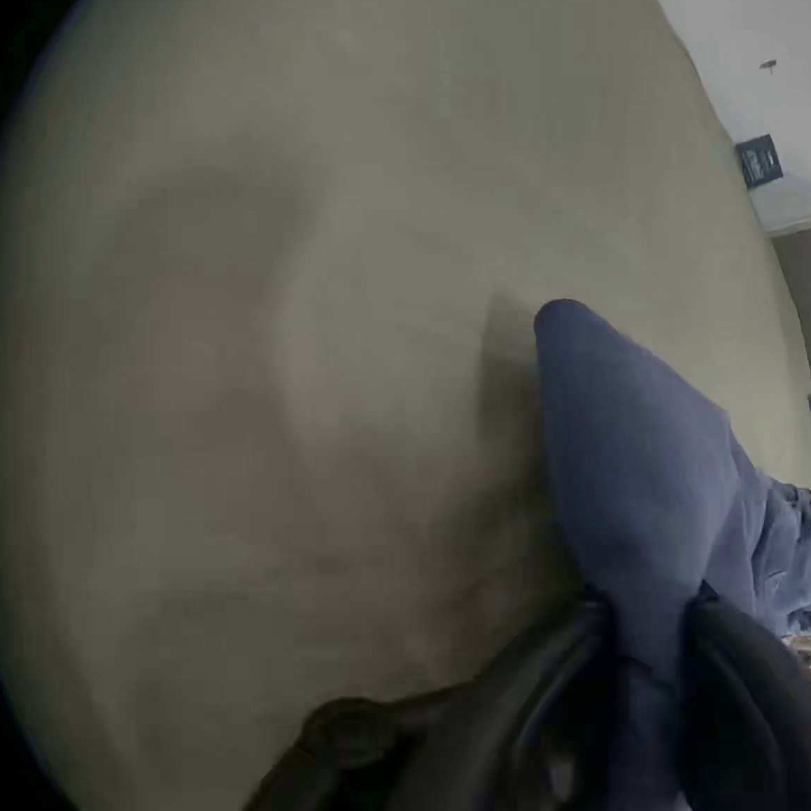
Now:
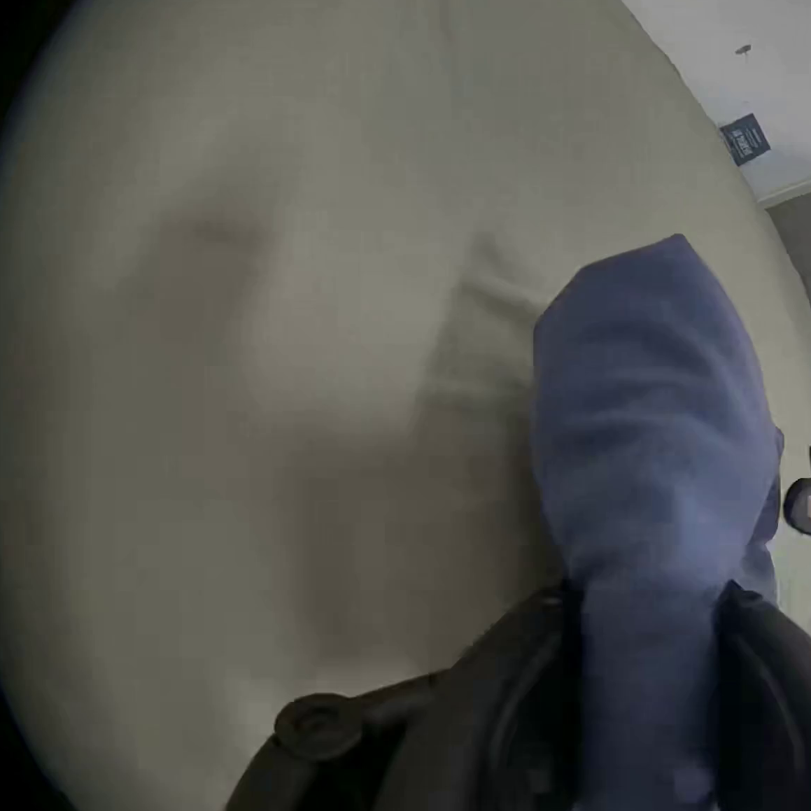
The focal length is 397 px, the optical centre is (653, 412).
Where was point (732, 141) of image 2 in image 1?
[745, 162]
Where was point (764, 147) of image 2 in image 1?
[777, 173]
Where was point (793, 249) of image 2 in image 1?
[793, 282]
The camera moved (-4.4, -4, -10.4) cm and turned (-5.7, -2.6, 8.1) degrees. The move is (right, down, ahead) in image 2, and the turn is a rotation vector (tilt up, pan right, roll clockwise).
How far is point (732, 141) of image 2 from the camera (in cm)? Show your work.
Match in image 1: (745, 162)
Lens distortion: too large to triangulate
Depth ≈ 103.1 cm
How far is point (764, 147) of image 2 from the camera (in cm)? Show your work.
Match in image 1: (777, 173)
Lens distortion: too large to triangulate
Depth ≈ 106.3 cm
